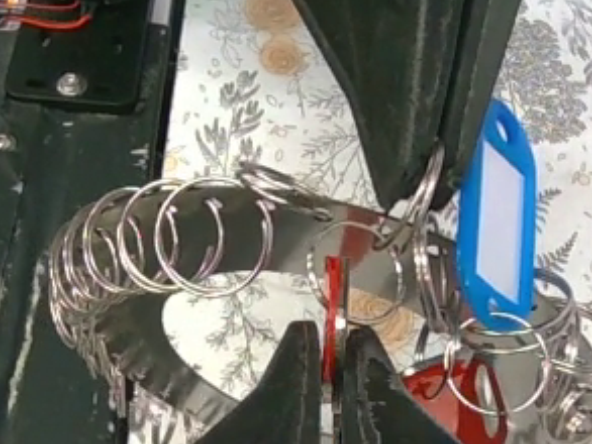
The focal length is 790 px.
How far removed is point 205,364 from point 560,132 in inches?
10.19

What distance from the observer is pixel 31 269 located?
38.8 cm

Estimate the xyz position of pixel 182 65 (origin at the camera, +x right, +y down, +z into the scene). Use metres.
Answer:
(-0.066, -0.091, 0.471)

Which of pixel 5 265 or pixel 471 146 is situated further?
pixel 5 265

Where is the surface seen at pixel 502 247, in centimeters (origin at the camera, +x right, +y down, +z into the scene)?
(3.8, 0.5, 14.3)

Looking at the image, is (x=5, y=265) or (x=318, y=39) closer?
(x=318, y=39)

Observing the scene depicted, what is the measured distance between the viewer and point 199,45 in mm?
480

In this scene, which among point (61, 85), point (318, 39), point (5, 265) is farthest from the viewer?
point (61, 85)

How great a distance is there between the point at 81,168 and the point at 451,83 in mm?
316

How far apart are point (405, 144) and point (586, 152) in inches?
14.53

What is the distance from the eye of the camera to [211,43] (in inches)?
18.98

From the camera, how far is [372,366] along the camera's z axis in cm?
11.7

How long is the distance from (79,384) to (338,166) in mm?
180

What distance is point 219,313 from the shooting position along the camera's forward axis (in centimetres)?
38.7

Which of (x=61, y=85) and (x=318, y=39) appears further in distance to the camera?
(x=61, y=85)

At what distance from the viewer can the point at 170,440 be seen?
351mm

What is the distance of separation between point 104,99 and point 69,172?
47mm

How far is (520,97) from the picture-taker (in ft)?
1.599

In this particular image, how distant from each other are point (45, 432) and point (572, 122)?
347 mm

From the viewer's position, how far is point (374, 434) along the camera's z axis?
0.091 m

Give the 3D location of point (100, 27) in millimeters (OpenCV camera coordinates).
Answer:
(-112, -112, 464)

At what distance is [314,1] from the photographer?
0.175 metres

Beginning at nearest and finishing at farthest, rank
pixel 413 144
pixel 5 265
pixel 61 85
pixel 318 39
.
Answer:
pixel 413 144
pixel 318 39
pixel 5 265
pixel 61 85
